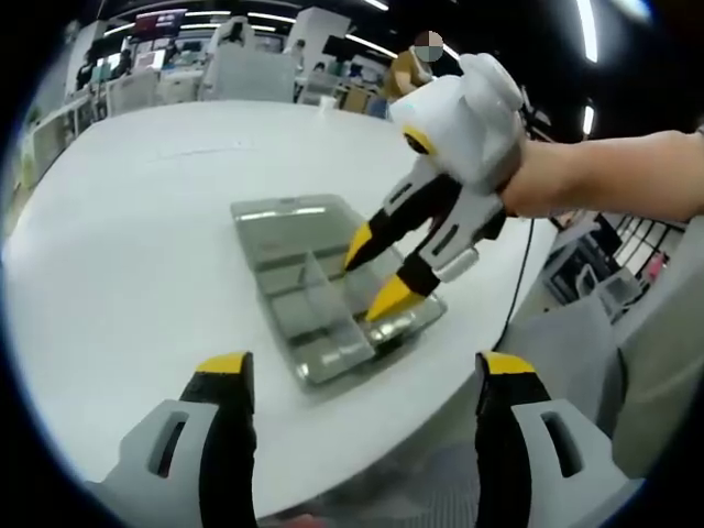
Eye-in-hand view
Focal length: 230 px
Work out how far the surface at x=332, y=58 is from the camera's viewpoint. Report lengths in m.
2.670
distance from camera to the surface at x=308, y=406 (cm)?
16.5
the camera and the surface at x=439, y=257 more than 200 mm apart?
no
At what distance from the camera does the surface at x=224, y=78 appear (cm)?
75.7
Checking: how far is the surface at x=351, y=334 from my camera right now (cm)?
18.4
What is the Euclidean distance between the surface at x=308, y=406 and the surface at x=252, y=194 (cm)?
30.9
